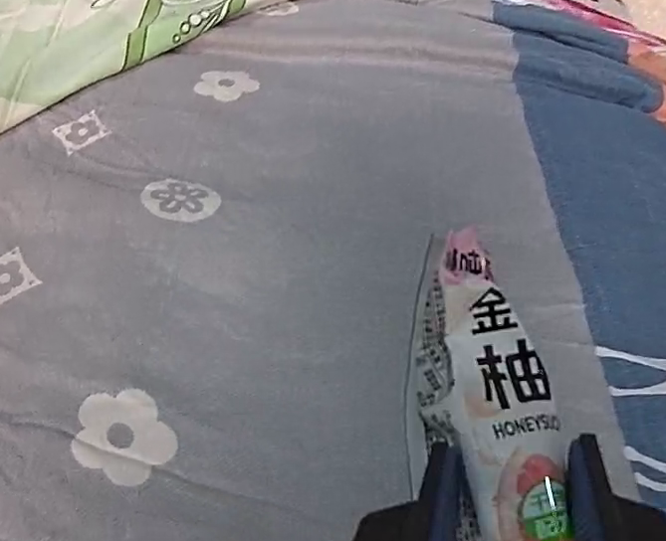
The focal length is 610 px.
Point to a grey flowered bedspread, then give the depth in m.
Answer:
[13, 330], 0.276 m

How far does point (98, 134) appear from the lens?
38.6 centimetres

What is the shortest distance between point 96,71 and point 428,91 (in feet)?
0.840

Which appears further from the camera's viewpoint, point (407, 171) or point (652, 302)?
point (407, 171)

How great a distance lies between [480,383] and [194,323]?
0.626 feet

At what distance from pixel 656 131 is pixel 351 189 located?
25.5 cm

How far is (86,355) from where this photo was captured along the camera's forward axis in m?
0.269

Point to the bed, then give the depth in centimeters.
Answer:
(112, 280), 30.0 centimeters

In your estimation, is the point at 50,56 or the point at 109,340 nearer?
the point at 109,340

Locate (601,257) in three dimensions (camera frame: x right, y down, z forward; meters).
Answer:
(0.154, -0.009, 0.329)

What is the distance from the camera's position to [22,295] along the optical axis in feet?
0.951

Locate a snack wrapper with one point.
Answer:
(511, 430)

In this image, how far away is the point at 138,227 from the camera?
1.073 ft

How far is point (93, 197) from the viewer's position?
1.122ft

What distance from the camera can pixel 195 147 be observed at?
14.95 inches

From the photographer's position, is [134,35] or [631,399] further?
[134,35]

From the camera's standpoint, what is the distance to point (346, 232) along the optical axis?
1.100 feet

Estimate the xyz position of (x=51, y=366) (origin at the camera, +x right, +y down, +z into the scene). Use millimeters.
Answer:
(-135, 41, 264)

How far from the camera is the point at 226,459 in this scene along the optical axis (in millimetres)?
241

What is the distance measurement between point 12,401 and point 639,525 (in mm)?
260
